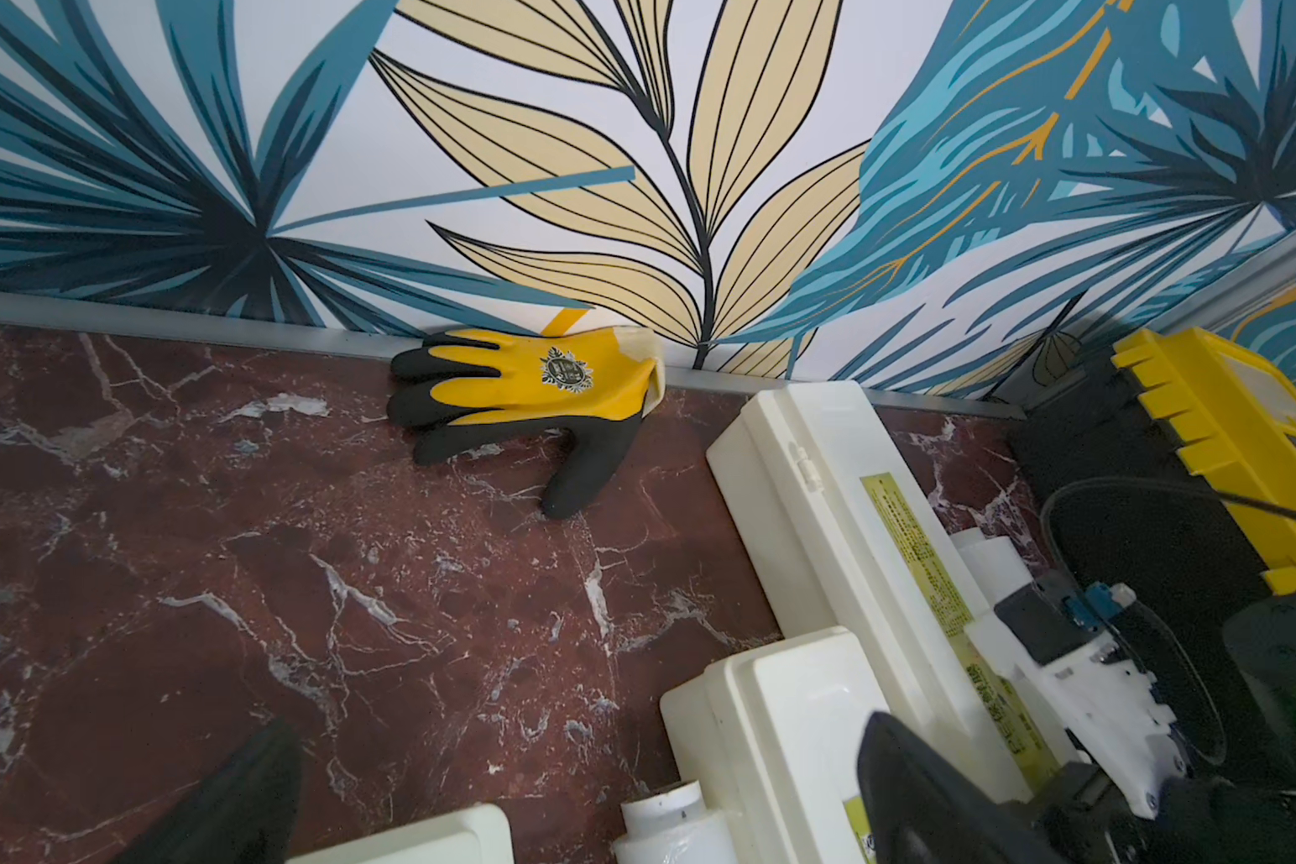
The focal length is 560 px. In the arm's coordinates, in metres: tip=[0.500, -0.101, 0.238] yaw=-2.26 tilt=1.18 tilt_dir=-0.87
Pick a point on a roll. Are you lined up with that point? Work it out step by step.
Roll: at (677, 856)
Where the gripper would land if lowered straight down: (420, 817)
Offset right in the image ≈ 0.117 m
Offset up in the image ≈ -0.007 m
Image right, in the arm's axes = (cos(yaw), sin(yaw)) = (cos(-2.26), sin(-2.26)) = (-0.636, -0.772)
Image up, in the arm's axes = (-sin(yaw), cos(yaw)) = (0.772, -0.636)
Move = offset right × image right + offset up × image up = 0.117 × (-0.636, -0.772) + (-0.007) × (0.772, -0.636) = (-0.080, -0.086) m
Target = tip + move = (0.500, -0.101) + (-0.080, -0.086) = (0.420, -0.187) m
Length of the move = √((-0.080)² + (-0.086)²) = 0.117 m
Lined up (within 0.02 m)? 0.117 ≥ 0.02, so no
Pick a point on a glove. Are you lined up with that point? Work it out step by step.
Glove: at (499, 387)
Where the gripper would land if lowered straight down: (420, 817)
Offset right in the image ≈ 0.023 m
Offset up in the image ≈ 0.229 m
Image right, in the arm's axes = (cos(yaw), sin(yaw)) = (cos(-2.26), sin(-2.26)) = (-0.636, -0.772)
Image up, in the arm's axes = (-sin(yaw), cos(yaw)) = (0.772, -0.636)
Move = offset right × image right + offset up × image up = 0.023 × (-0.636, -0.772) + 0.229 × (0.772, -0.636) = (0.162, -0.163) m
Target = tip + move = (0.500, -0.101) + (0.162, -0.163) = (0.662, -0.264) m
Length of the move = √(0.162² + (-0.163)²) = 0.230 m
Lined up (within 0.02 m)? 0.230 ≥ 0.02, so no
